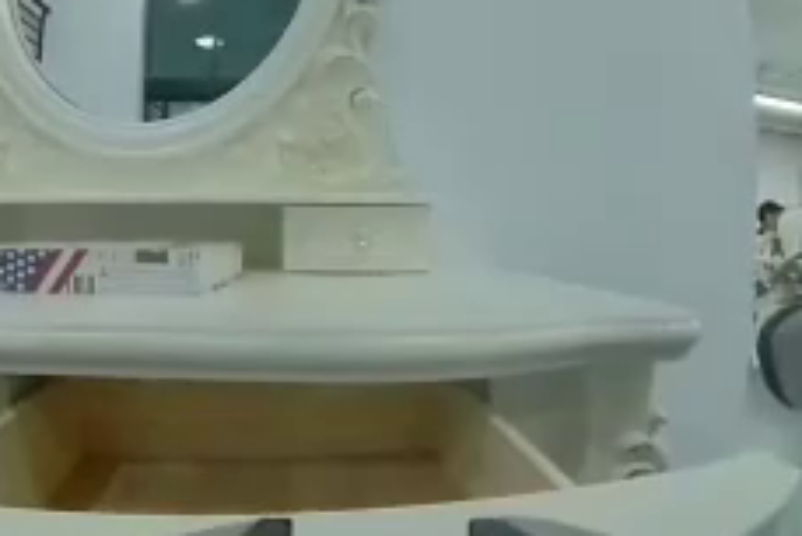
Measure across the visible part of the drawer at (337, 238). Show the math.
Actual span ≈ 16.6 cm
Endpoints: (285, 238), (429, 238)
Span in the image = 429 - 285 = 144 px
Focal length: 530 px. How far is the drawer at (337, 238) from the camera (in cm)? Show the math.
Distance = focal length * actual span / span in the image = 530 * 16.6 / 144 = 61.1 cm
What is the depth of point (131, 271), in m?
0.396
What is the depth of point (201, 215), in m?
0.573
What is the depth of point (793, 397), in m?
0.095
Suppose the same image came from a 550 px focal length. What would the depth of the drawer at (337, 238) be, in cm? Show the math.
Distance = focal length * actual span / span in the image = 550 * 16.6 / 144 = 63.4 cm
